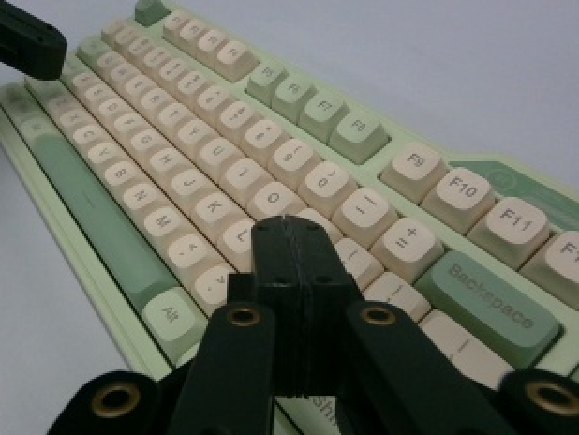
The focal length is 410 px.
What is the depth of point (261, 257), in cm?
8.5
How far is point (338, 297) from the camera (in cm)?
7.5
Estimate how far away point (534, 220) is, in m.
0.125
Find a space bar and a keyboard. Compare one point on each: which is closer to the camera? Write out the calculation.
Space bar: at (132, 261), depth ≈ 15.4 cm
Keyboard: at (184, 139), depth ≈ 18.7 cm
Compare the depths: 15.4 < 18.7
Answer: space bar
